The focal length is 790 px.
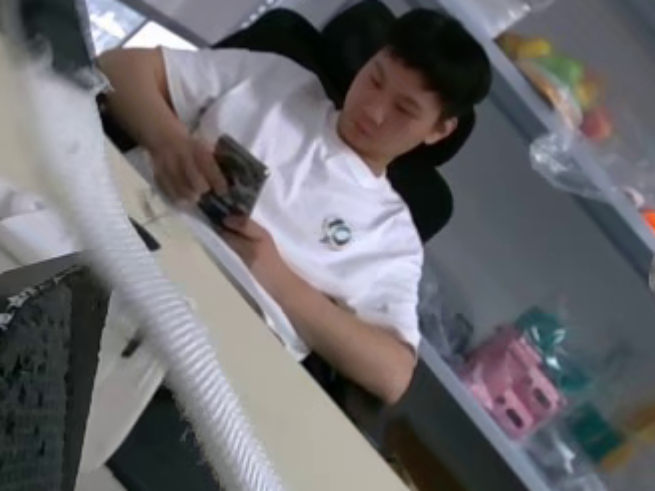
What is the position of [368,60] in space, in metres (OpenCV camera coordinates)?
(0.063, -0.289, 1.221)

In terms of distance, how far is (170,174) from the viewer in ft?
3.26

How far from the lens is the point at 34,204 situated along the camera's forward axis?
297mm

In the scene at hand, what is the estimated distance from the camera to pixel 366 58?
123.3 centimetres

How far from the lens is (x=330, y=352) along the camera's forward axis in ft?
3.58

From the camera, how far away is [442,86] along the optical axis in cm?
113.5

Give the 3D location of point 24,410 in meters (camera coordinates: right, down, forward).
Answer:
(-0.028, 0.015, 0.073)

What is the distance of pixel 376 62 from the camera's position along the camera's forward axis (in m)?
1.15

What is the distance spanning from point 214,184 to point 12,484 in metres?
0.91

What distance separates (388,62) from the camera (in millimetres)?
1143

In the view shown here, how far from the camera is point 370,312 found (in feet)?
3.85

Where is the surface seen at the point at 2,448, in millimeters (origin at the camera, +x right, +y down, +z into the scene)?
(-28, 18, 69)

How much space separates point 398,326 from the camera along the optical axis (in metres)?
1.18
